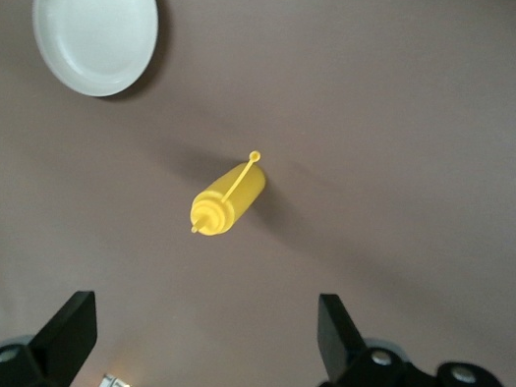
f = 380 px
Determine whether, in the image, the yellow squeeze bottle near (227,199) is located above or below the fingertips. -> The yellow squeeze bottle near (227,199) appears above the fingertips in the image.
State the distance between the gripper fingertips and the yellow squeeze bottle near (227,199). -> Around 22.2 cm to the yellow squeeze bottle near (227,199).
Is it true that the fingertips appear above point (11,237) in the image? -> No.
